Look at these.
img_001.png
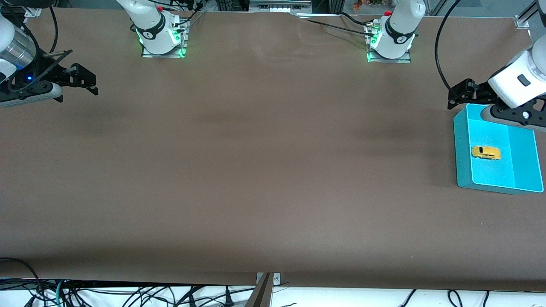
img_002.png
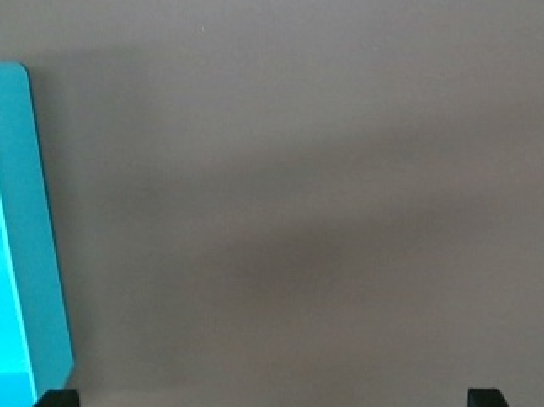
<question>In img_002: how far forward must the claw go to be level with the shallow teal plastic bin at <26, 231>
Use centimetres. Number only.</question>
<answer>32.0</answer>
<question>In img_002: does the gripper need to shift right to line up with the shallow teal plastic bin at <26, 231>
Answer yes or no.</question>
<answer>no</answer>
